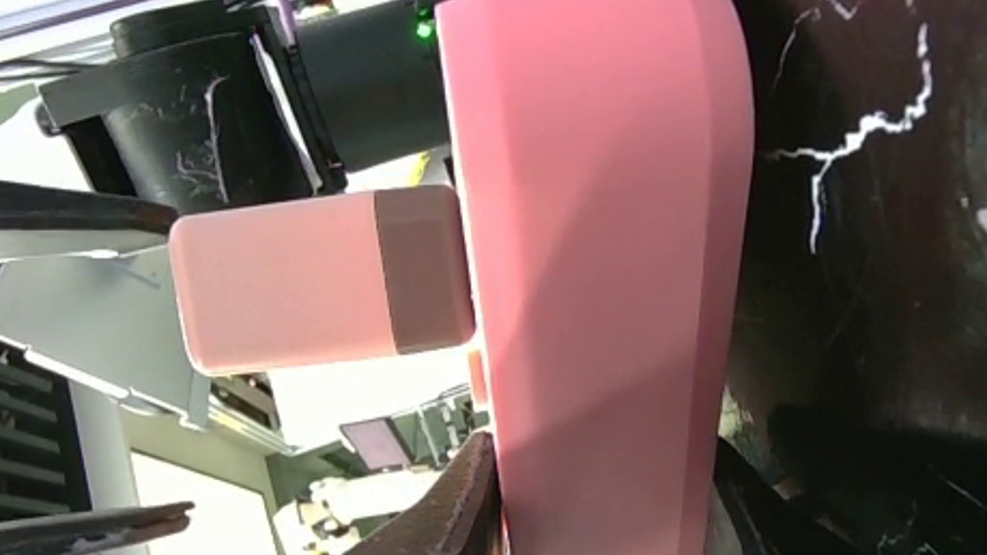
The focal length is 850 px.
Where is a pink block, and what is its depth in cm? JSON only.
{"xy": [596, 91], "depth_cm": 8.1}
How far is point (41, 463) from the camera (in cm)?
327.5
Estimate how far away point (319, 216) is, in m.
0.132
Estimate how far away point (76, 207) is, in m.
0.144
